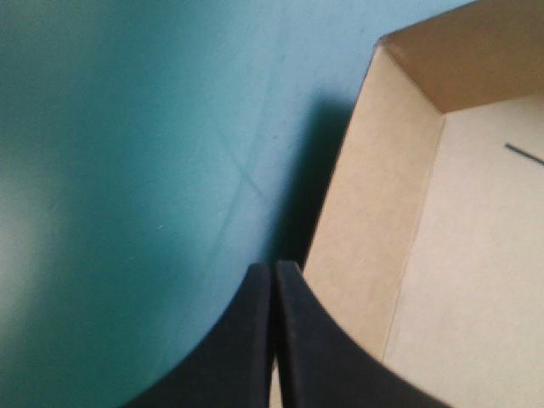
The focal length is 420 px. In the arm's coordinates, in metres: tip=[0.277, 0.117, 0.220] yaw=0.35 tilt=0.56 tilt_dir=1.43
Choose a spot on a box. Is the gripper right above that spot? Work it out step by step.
Box: at (426, 263)
Spot straight below the gripper: (204, 264)
Gap right in the image: about 0.160 m
Gap up in the image: about -0.007 m
Image right, in the arm's axes = (cos(yaw), sin(yaw)) = (cos(0.35), sin(0.35)) = (0.939, 0.343)
Image up, in the arm's axes = (-sin(yaw), cos(yaw)) = (-0.343, 0.939)
Move = gap right * image right + gap up * image up = 0.160 * (0.939, 0.343) + (-0.007) * (-0.343, 0.939) = (0.153, 0.048) m
Target = tip + move = (0.277, 0.117) + (0.153, 0.048) = (0.430, 0.165) m
Length of the move = sqrt(0.153^2 + 0.048^2) = 0.160 m
Lined up (within 0.02 m)? 0.160 >= 0.02, so no
